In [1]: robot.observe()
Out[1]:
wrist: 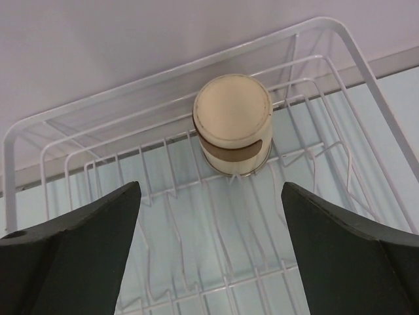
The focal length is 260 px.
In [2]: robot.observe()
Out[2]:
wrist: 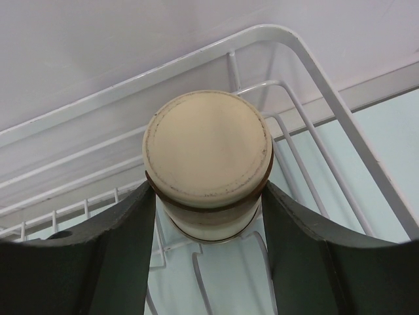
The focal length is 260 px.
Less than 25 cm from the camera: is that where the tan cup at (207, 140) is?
Yes
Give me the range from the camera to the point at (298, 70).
Around 18.9 cm
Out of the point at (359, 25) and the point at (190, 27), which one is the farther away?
The point at (359, 25)
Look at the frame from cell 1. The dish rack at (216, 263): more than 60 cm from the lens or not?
No
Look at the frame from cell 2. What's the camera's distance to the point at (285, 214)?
Around 10.2 cm
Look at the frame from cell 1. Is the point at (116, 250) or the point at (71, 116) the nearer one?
The point at (116, 250)
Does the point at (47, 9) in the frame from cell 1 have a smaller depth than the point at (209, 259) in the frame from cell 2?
Yes
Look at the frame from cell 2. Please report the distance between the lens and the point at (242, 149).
Around 12.0 cm
